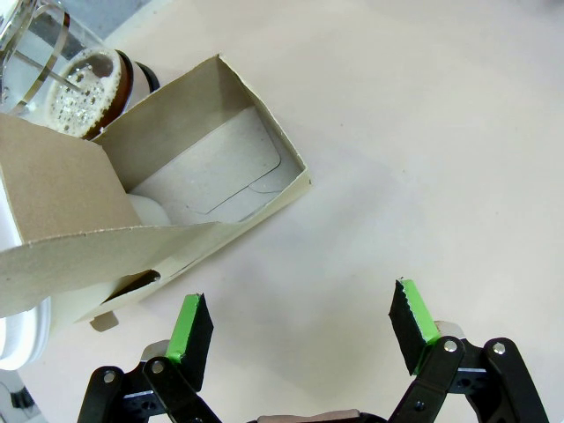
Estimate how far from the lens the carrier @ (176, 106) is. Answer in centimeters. I'd estimate 19.2 centimeters.
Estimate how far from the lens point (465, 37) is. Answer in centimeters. I'd estimate 22.9 centimeters.
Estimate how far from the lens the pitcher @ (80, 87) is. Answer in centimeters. I'd estimate 16.6 centimeters.
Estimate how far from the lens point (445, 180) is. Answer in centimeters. I'd estimate 22.6 centimeters.
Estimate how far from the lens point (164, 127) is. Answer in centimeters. I'd estimate 20.7 centimeters.
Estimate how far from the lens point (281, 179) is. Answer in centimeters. I'd estimate 24.5 centimeters.
